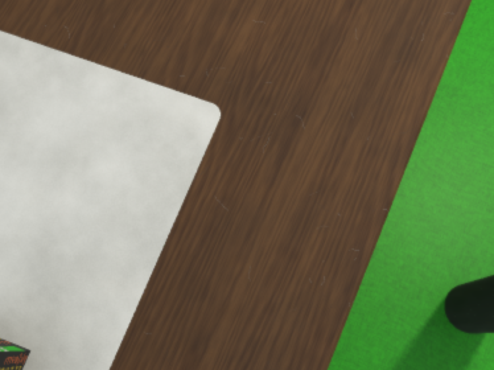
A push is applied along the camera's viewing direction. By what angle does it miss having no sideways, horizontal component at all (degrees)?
18
